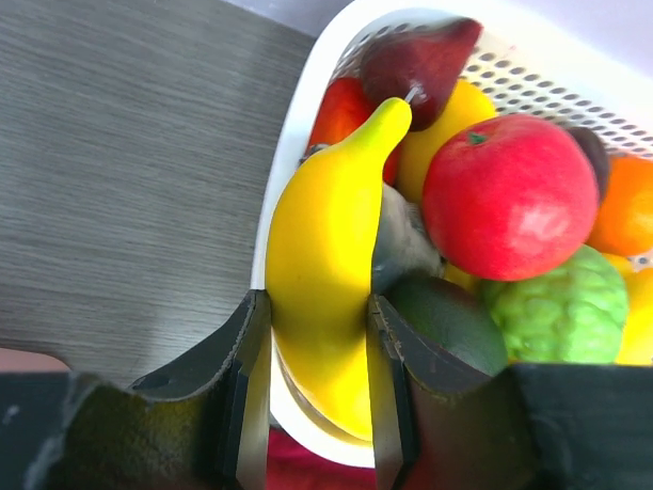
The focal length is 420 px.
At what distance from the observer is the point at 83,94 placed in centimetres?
22.9

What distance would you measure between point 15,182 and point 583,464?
0.874 ft

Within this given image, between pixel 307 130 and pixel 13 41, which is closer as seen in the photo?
pixel 307 130

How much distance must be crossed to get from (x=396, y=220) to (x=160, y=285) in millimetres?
144

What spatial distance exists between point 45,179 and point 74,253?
0.137ft

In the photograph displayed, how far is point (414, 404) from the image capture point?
0.07 metres

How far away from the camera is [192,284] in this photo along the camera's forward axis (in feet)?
0.82

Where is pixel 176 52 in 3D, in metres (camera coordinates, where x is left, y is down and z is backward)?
(0.088, -0.112, -0.245)

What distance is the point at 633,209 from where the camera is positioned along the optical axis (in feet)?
0.96

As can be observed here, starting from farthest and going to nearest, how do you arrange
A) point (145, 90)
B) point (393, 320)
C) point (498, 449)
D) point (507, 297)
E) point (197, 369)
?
point (145, 90)
point (507, 297)
point (393, 320)
point (197, 369)
point (498, 449)

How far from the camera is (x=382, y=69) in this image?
207mm

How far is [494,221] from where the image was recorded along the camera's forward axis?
182mm

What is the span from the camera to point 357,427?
0.15 meters

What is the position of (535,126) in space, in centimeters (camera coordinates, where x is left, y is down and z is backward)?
(-9.5, -5.4, -19.0)

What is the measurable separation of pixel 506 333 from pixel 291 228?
133 mm

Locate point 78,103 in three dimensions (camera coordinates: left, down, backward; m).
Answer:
(0.135, -0.077, -0.228)

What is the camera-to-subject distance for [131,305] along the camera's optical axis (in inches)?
9.44

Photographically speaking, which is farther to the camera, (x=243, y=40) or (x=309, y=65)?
(x=243, y=40)

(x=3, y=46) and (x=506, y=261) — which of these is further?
(x=3, y=46)

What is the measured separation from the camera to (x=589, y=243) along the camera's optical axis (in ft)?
1.04

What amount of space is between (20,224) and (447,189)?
22.0 cm

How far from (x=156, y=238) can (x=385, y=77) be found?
0.15 meters

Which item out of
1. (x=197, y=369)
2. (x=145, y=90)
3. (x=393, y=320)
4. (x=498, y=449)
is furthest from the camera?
(x=145, y=90)
